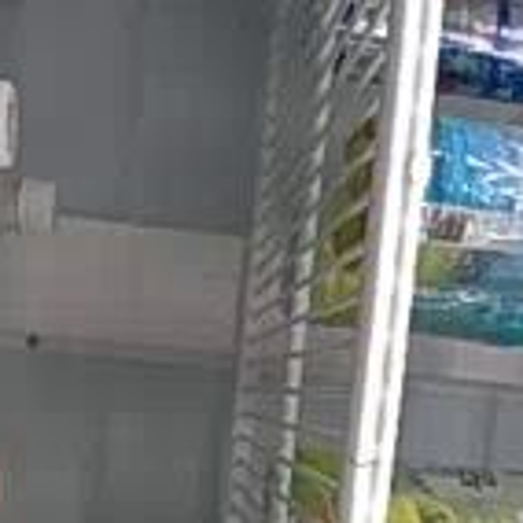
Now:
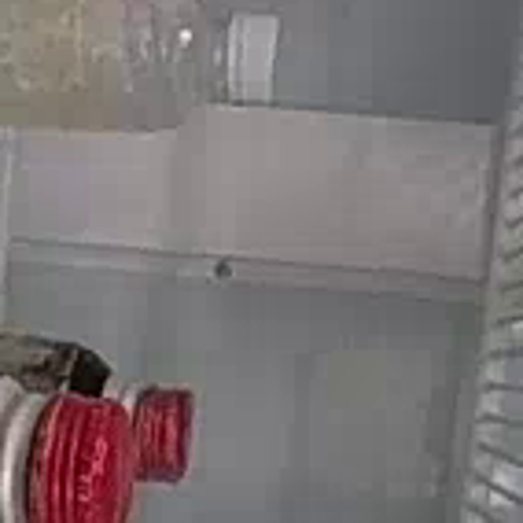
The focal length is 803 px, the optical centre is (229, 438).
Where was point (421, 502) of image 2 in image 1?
out of view
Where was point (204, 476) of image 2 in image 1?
[17, 511]
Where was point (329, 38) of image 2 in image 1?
[117, 163]
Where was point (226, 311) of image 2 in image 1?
[35, 376]
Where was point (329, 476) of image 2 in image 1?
[121, 509]
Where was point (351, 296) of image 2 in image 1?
[136, 365]
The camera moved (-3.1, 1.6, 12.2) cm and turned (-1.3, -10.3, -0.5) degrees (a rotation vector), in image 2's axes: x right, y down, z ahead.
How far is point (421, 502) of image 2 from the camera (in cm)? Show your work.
In image 1: out of view, so can't triangulate
Estimated depth ≈ 45.8 cm
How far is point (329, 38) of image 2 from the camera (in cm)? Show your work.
In image 1: (117, 163)
Lens distortion: small
Corrected for the turn = (117, 163) rotated by (1.3, 10.3, 0.5) degrees = (264, 145)
Shift in y = 145 − 38 = 107 px
Pixels from centre = 145 − 438 = -293 px
Depth = (focal length × move down − pixels from centre × move ahead) / shift = (803 × 1.6 − (-293) × 12.2) / 107 = (1284.8 − (-3574.6)) / 107 = 4859.4 / 107 = 45.4 cm
